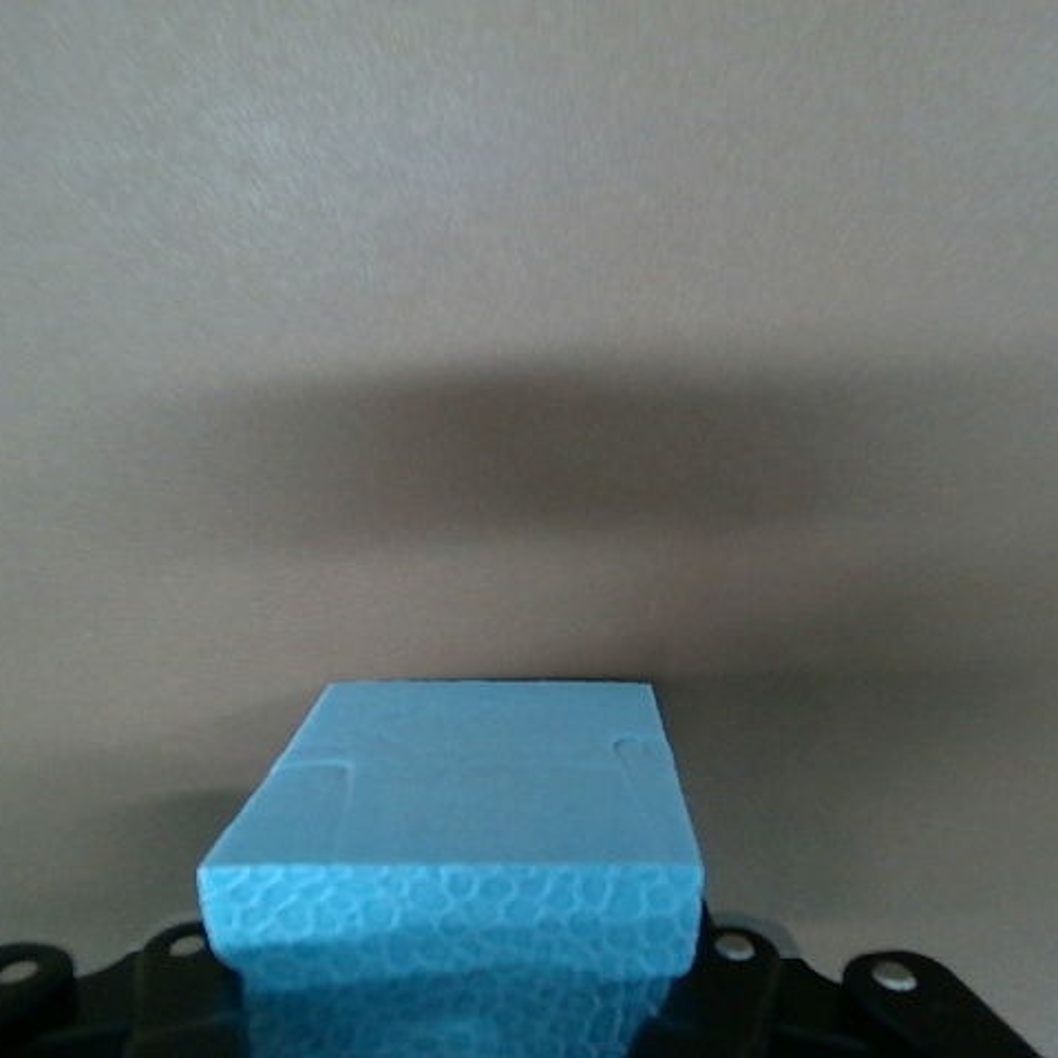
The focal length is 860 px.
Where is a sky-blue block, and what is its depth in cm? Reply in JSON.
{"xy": [440, 829], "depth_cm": 10.7}
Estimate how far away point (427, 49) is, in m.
0.123
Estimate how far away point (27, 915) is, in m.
0.162
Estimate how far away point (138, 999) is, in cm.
10.1
